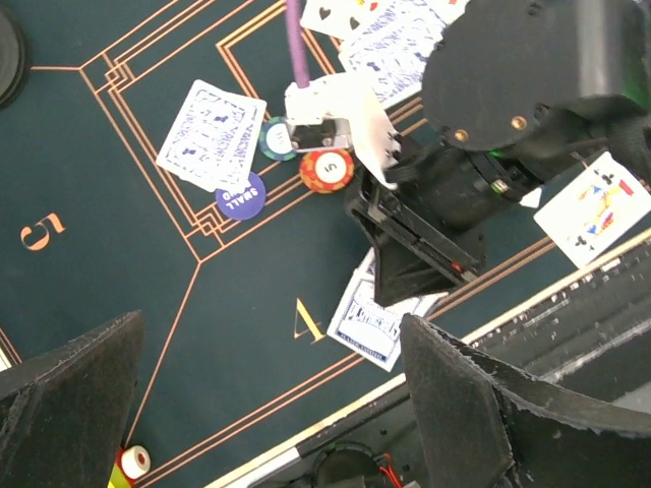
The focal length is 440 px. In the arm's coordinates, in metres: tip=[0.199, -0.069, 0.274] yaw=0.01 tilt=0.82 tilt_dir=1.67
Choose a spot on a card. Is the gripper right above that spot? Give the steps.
Card: at (603, 202)
Spot straight below the gripper: (308, 265)
Gap right in the image: about 0.264 m
Gap up in the image: about 0.060 m
Image right, in the arm's axes = (cos(yaw), sin(yaw)) = (cos(0.01), sin(0.01)) = (1.000, 0.010)
Image up, in the arm's axes = (-sin(yaw), cos(yaw)) = (-0.010, 1.000)
Move = gap right * image right + gap up * image up = 0.264 * (1.000, 0.010) + 0.060 * (-0.010, 1.000) = (0.263, 0.063) m
New position = tip + move = (0.199, -0.069) + (0.263, 0.063) = (0.462, -0.006) m
Distance to move = sqrt(0.263^2 + 0.063^2) = 0.270 m
Lined up (within 0.02 m)? 0.270 >= 0.02, so no
